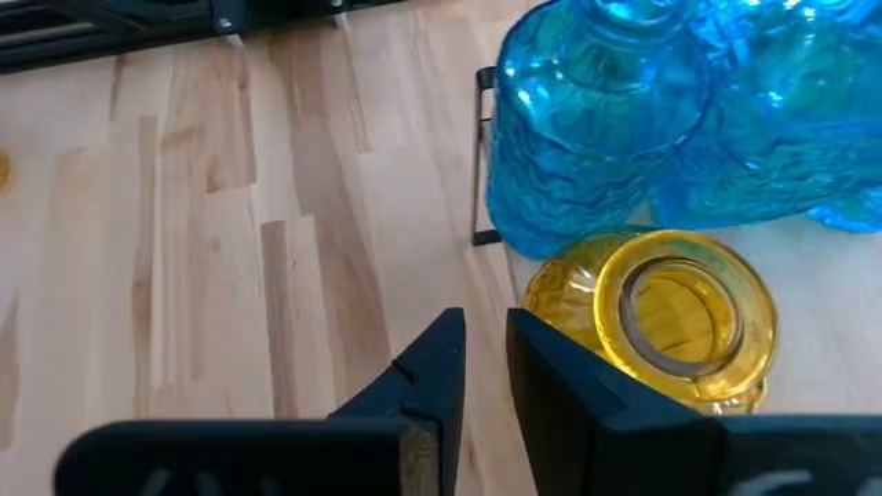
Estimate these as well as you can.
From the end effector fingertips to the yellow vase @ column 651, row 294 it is 4.5 centimetres.
